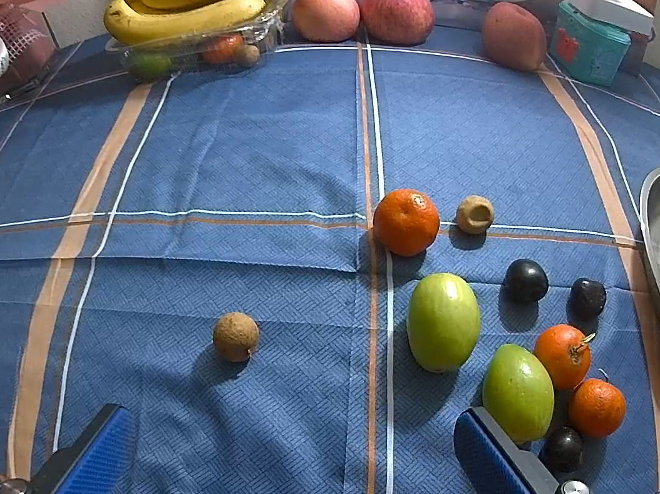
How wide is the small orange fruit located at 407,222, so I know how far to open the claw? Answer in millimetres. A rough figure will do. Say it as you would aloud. Thirty-seven millimetres.
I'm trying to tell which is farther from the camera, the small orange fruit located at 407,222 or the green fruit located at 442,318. The small orange fruit.
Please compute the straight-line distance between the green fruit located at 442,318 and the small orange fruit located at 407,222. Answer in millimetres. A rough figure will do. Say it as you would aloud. Sixty millimetres.
